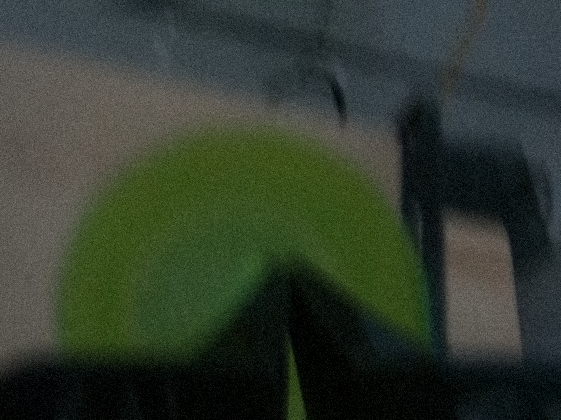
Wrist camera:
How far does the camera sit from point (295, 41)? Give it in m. 1.59 m
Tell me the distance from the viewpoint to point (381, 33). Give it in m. 1.72 m
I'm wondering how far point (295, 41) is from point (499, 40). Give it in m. 1.00 m
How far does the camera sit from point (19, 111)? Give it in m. 0.18 m
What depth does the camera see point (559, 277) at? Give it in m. 0.74 m
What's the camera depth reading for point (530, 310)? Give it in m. 0.76 m
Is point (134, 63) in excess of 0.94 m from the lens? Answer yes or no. Yes
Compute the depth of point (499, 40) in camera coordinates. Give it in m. 1.86 m
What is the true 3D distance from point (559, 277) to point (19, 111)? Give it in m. 0.88 m
